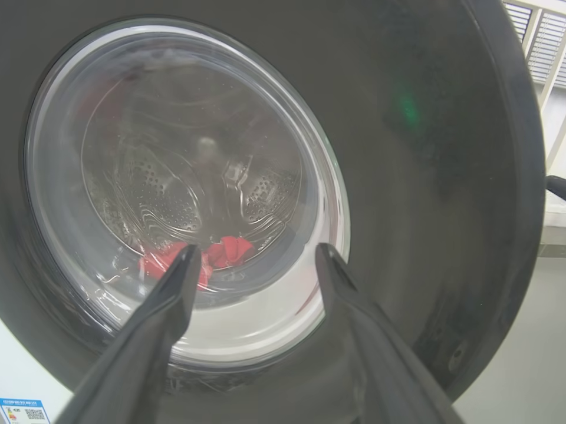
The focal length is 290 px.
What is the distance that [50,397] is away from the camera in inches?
15.07

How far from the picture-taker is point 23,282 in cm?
28.3

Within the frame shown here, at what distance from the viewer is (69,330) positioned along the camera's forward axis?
30.2 cm

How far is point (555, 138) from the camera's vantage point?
1.39 meters

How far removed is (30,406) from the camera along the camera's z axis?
38.5 cm

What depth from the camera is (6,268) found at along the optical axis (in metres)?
0.27

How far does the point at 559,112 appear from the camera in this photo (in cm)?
136.5

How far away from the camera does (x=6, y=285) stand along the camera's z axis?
27.6 centimetres
